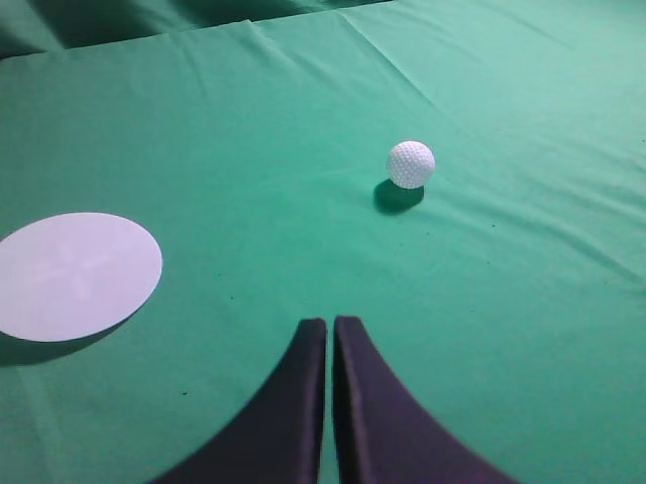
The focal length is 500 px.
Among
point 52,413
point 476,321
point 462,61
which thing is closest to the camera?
point 52,413

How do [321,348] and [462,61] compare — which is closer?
[321,348]

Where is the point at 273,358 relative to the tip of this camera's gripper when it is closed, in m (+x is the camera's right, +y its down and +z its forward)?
(-0.033, 0.051, 0.188)

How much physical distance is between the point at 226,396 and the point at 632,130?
45.4 centimetres

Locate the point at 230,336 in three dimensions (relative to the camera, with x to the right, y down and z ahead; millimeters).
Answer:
(-60, 72, 321)

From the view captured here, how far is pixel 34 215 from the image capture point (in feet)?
1.334

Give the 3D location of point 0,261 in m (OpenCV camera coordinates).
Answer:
(-0.225, 0.025, 0.349)

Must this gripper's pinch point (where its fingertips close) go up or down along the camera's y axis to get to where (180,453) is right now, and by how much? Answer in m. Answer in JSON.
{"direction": "down", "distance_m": 0.090}

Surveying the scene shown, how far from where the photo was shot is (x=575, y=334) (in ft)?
1.049

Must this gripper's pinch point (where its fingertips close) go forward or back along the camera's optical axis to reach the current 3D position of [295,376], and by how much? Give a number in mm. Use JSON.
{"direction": "back", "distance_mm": 32}

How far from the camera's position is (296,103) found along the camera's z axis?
21.05 inches

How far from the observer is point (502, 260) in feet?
1.202

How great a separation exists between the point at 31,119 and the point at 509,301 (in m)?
0.486

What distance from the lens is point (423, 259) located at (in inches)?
14.46

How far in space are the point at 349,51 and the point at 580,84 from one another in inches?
10.62

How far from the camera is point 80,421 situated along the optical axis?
281 millimetres

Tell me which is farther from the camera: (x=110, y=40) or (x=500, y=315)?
(x=110, y=40)

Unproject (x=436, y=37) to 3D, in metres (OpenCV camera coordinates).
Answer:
(0.149, -0.246, 0.655)

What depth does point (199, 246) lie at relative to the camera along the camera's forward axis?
38.0 cm

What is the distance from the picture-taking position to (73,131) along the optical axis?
19.57 inches

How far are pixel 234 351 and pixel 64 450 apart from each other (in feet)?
0.338

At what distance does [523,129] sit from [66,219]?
16.51 inches

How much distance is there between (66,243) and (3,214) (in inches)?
3.27

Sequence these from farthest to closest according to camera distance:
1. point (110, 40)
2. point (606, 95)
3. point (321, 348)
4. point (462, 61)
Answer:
point (110, 40) → point (462, 61) → point (606, 95) → point (321, 348)

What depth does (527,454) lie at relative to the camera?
26.6cm

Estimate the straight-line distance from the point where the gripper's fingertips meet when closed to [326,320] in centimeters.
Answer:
21.1
